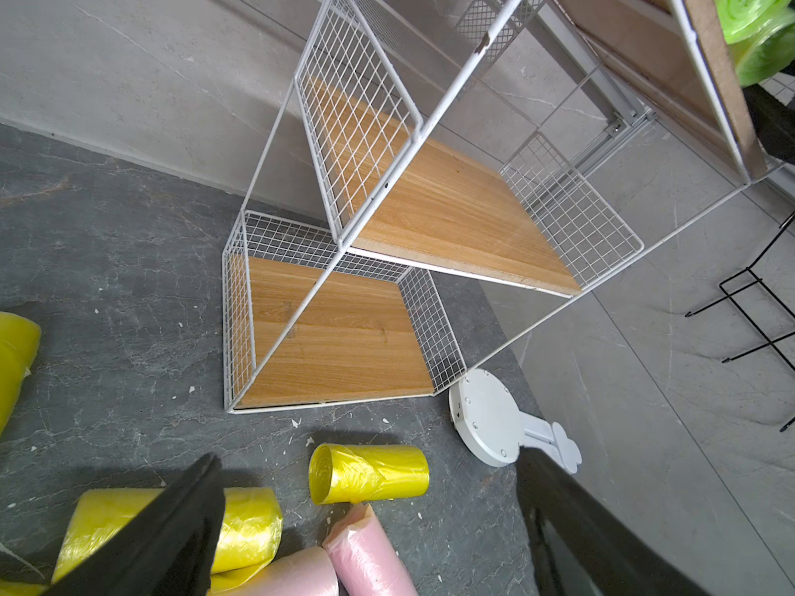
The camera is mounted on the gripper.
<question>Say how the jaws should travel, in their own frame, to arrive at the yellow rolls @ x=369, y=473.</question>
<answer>Left 3 millimetres, down 216 millimetres, forward 154 millimetres.</answer>
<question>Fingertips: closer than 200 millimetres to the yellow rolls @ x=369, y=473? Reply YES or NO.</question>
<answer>NO.</answer>
